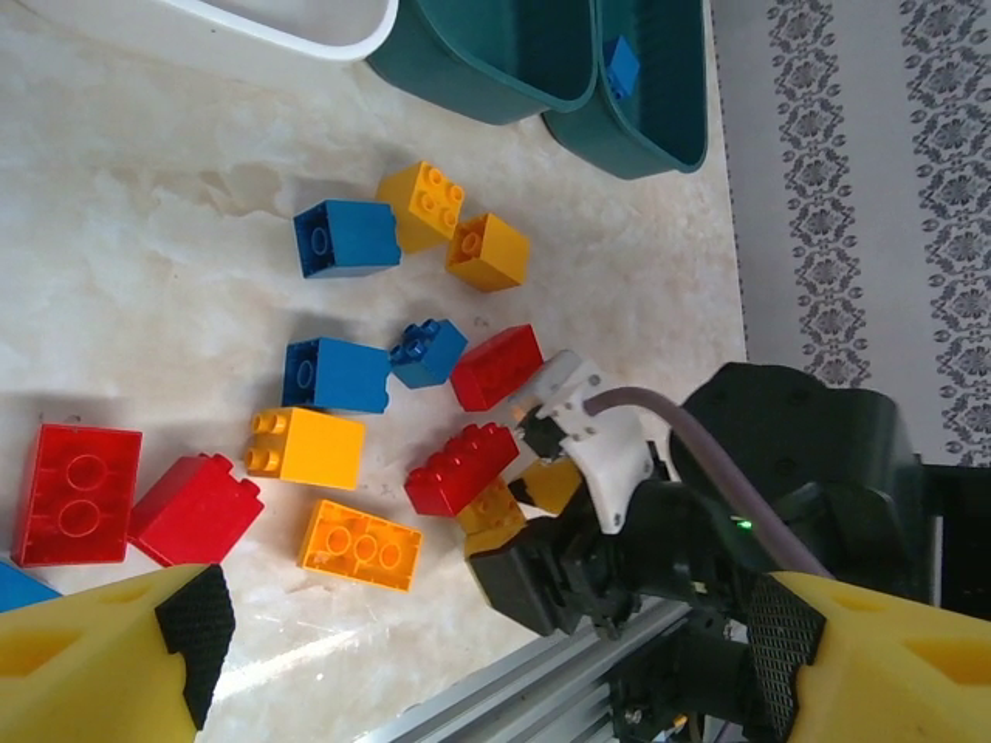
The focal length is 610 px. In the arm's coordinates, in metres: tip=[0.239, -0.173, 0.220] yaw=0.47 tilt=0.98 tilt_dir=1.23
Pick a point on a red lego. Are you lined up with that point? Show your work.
Red lego: pixel (78, 496)
Going straight down, the gripper lands at: (117, 523)
Error right in the image: about -0.012 m
Error up in the image: about 0.009 m
Image right, in the arm's axes = (cos(yaw), sin(yaw)) = (cos(0.47), sin(0.47)) = (0.892, 0.453)
Image up, in the arm's axes = (-sin(yaw), cos(yaw)) = (-0.453, 0.892)
Move = error right * image right + error up * image up = -0.012 * (0.892, 0.453) + 0.009 * (-0.453, 0.892) = (-0.015, 0.003) m
Goal = tip + move = (0.239, -0.173) + (-0.015, 0.003) = (0.224, -0.170) m
Distance to move = sqrt((-0.015)^2 + 0.003^2) = 0.015 m
Lined up (within 0.02 m)? 0.015 < 0.02, so yes
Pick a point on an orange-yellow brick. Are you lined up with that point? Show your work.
Orange-yellow brick: pixel (356, 545)
Going straight down, the gripper lands at: (117, 523)
Error right in the image: about 0.107 m
Error up in the image: about -0.016 m
Image right, in the arm's axes = (cos(yaw), sin(yaw)) = (cos(0.47), sin(0.47)) = (0.892, 0.453)
Image up, in the arm's axes = (-sin(yaw), cos(yaw)) = (-0.453, 0.892)
Move = error right * image right + error up * image up = 0.107 * (0.892, 0.453) + (-0.016) * (-0.453, 0.892) = (0.103, 0.034) m
Goal = tip + move = (0.239, -0.173) + (0.103, 0.034) = (0.342, -0.139) m
Distance to move = sqrt(0.103^2 + 0.034^2) = 0.108 m
Lined up (within 0.02 m)? 0.108 >= 0.02, so no
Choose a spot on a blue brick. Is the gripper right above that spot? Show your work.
Blue brick: pixel (346, 239)
Going straight down, the gripper lands at: (117, 523)
Error right in the image: about 0.083 m
Error up in the image: about 0.128 m
Image right, in the arm's axes = (cos(yaw), sin(yaw)) = (cos(0.47), sin(0.47)) = (0.892, 0.453)
Image up, in the arm's axes = (-sin(yaw), cos(yaw)) = (-0.453, 0.892)
Move = error right * image right + error up * image up = 0.083 * (0.892, 0.453) + 0.128 * (-0.453, 0.892) = (0.016, 0.152) m
Goal = tip + move = (0.239, -0.173) + (0.016, 0.152) = (0.255, -0.021) m
Distance to move = sqrt(0.016^2 + 0.152^2) = 0.153 m
Lined up (within 0.02 m)? 0.153 >= 0.02, so no
